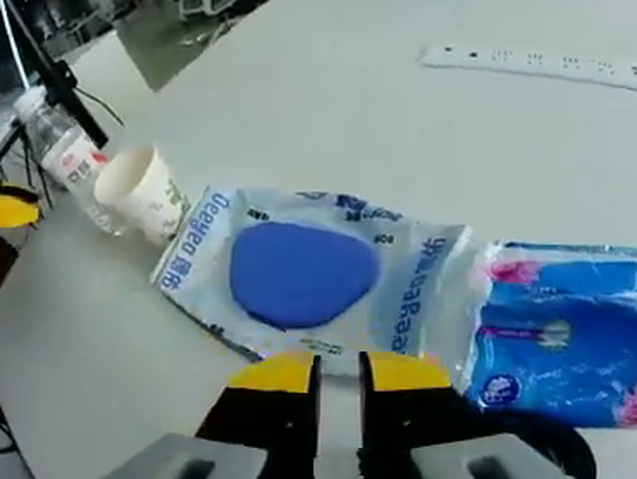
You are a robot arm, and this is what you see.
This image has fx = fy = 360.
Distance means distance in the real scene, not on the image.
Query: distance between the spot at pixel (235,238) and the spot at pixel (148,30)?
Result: 4975 mm
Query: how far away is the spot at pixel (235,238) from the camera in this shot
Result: 275 mm
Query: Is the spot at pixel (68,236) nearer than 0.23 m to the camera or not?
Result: no
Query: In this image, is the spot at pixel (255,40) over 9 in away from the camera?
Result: yes
